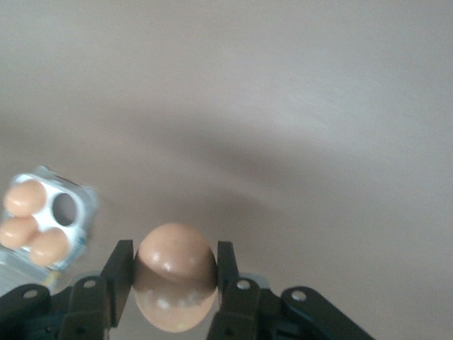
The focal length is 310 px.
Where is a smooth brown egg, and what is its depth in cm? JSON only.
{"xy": [48, 247], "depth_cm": 35.2}
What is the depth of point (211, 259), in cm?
15.4
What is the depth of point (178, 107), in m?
0.356
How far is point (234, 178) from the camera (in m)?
0.347
